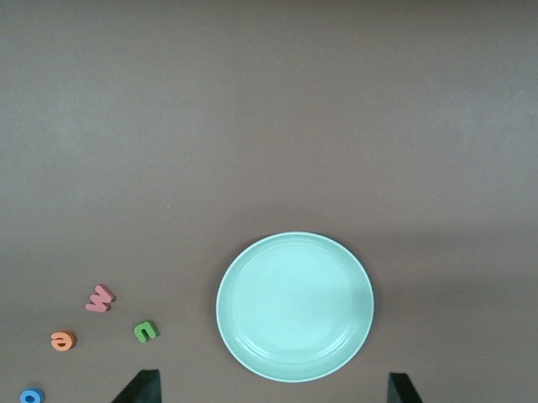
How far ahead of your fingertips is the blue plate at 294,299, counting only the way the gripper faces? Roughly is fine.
Around 0.34 metres to go.
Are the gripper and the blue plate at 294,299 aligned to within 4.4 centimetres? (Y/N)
N
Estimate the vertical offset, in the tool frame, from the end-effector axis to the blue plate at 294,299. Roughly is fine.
Shift 0.06 metres down.
